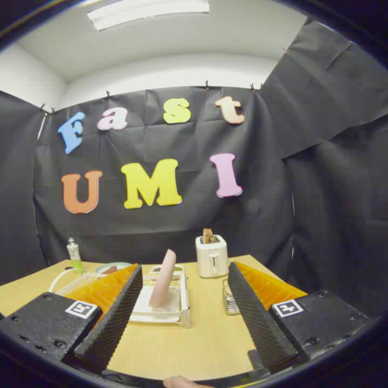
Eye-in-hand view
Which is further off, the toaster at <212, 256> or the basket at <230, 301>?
toaster

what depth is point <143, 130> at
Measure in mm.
1077

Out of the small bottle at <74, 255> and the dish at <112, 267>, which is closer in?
small bottle

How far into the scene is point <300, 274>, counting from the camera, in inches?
33.2

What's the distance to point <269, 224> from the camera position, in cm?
102.0

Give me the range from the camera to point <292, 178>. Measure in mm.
1009

